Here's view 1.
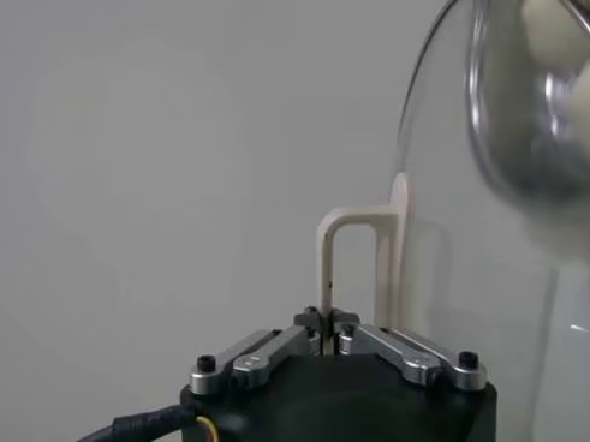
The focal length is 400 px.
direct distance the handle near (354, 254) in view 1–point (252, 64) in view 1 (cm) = 29.8
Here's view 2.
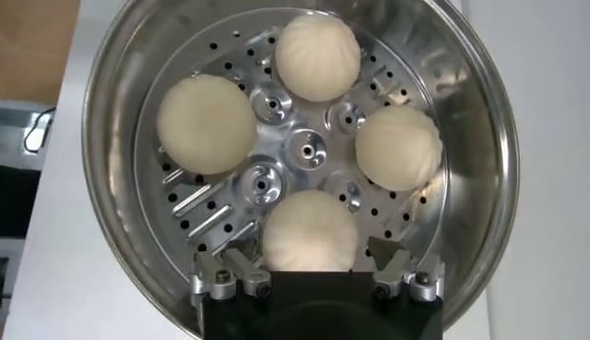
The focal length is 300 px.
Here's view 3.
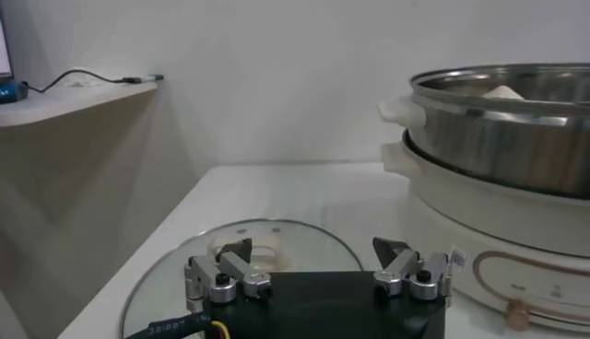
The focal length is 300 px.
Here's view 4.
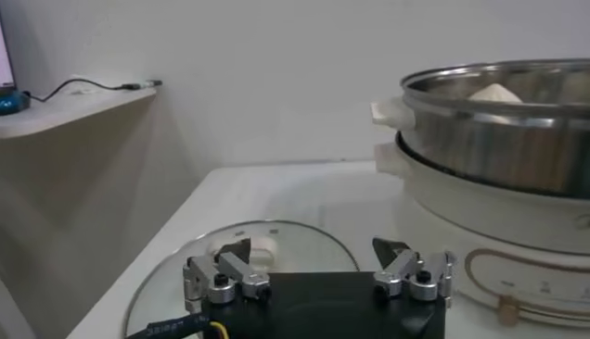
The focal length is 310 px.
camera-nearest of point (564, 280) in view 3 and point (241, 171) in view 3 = point (564, 280) in view 3
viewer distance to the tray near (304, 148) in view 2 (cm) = 26.5
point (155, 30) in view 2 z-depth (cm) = 21.1
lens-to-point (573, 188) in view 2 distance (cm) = 37.2
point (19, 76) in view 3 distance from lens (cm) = 70.3
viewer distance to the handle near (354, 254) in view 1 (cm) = 57.0
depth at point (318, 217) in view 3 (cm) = 50.9
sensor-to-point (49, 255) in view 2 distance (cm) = 33.6
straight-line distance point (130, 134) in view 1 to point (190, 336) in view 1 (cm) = 31.6
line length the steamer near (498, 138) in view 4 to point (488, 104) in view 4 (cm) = 3.0
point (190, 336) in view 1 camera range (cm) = 61.3
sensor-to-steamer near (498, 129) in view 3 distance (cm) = 24.9
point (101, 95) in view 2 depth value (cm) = 17.8
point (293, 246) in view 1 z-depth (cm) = 57.5
